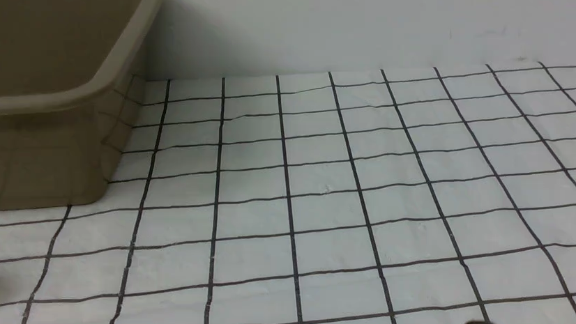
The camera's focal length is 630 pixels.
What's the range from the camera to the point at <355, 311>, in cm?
I'd say 33.2 centimeters.

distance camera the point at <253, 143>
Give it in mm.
500 millimeters or so.

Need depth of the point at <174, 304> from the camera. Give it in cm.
Approximately 35.0 centimeters.

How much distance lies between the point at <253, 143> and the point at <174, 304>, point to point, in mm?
Around 180 millimeters.

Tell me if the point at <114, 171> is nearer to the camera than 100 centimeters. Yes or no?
yes

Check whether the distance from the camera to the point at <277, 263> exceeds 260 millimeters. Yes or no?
yes

